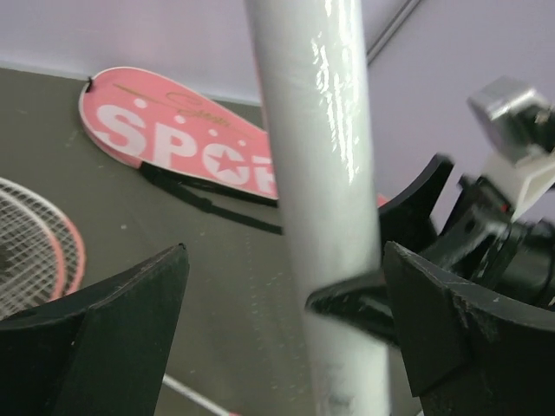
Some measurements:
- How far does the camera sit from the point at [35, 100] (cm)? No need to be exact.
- 51 cm
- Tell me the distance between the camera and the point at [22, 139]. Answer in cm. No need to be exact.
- 46 cm
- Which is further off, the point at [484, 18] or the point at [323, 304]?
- the point at [484, 18]
